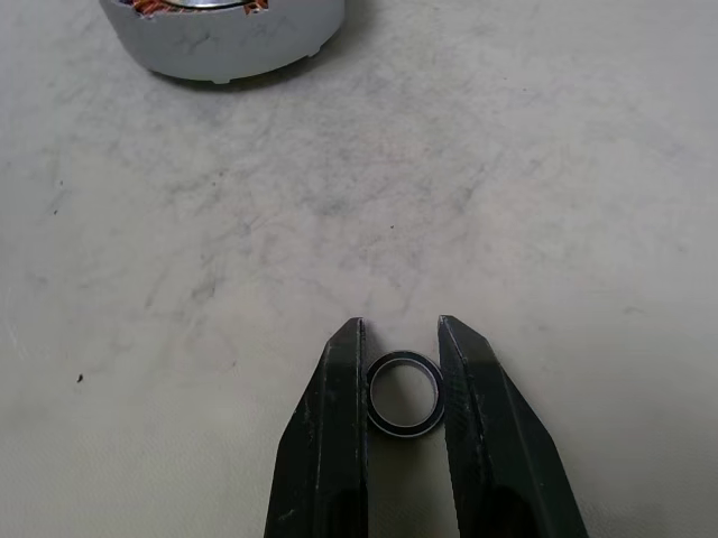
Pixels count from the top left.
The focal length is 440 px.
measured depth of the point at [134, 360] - 101 millimetres
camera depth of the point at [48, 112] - 144 millimetres
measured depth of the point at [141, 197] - 125 millimetres
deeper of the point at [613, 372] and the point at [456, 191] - the point at [456, 191]
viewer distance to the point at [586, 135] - 132 millimetres
